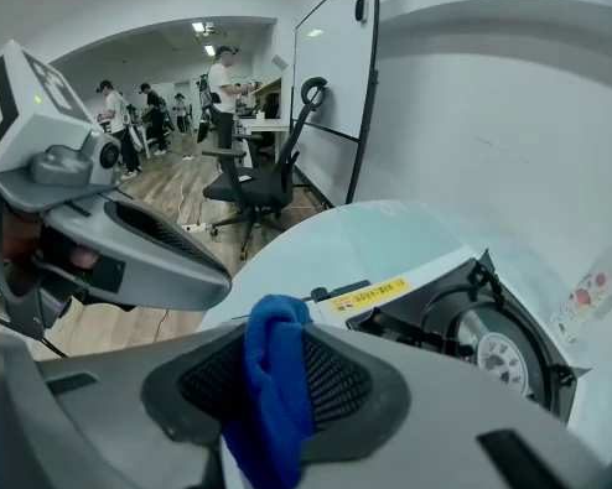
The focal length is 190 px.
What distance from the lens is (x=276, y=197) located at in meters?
1.12

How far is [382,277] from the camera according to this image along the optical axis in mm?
278

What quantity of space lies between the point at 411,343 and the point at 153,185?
300.5cm

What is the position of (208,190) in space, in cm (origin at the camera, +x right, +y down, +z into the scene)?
(-61.2, -34.3, 104.9)

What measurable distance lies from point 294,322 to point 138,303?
8.2 cm

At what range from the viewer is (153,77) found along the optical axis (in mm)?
2517

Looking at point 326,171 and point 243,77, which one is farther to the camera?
point 243,77

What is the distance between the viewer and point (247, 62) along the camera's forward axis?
307.9cm

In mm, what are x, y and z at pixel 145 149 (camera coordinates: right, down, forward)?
(-3270, -1948, 2723)

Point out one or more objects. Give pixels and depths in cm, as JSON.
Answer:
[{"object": "blue cloth", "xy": [270, 396], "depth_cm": 8.0}]

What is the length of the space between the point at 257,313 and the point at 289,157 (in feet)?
3.76

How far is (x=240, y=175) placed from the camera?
1294 mm

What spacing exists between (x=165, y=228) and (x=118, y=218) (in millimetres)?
32

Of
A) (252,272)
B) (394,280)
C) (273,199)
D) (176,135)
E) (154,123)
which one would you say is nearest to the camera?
(394,280)

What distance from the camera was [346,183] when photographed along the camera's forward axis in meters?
1.49

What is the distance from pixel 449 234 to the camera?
1.321 feet

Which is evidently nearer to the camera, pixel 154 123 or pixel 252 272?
pixel 252 272

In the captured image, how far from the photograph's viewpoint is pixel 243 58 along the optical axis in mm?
2983
